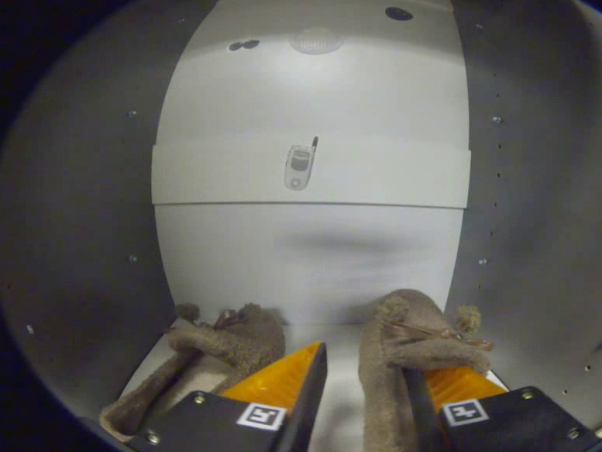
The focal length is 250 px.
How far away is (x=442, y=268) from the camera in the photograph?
24.7 cm

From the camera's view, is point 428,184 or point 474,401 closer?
point 474,401

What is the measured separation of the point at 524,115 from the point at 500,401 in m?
0.225

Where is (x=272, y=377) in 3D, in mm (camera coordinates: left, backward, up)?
(18, -99, -79)

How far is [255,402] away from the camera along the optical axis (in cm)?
7.6

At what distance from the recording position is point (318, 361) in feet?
0.384

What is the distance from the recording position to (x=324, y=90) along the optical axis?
216 millimetres

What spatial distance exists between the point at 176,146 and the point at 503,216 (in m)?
0.321

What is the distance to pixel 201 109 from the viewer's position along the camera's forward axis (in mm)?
222

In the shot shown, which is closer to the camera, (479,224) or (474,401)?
(474,401)

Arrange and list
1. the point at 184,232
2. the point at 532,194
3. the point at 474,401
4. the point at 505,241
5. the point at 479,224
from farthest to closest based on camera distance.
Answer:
1. the point at 184,232
2. the point at 479,224
3. the point at 505,241
4. the point at 532,194
5. the point at 474,401

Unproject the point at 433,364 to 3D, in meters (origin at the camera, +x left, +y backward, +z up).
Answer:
(-0.058, -0.090, -0.075)

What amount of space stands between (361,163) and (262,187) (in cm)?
9.6

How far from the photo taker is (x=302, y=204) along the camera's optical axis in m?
0.239

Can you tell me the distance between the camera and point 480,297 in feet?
0.624

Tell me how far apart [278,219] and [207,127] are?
131mm

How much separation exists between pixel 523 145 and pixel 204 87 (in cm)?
30.5

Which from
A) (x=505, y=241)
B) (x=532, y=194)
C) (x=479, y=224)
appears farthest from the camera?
(x=479, y=224)

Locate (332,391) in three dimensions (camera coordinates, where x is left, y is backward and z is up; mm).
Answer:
(-16, -168, -155)

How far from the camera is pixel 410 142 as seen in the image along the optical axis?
0.221m

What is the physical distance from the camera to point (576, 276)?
81 millimetres

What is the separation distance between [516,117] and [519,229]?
114 millimetres
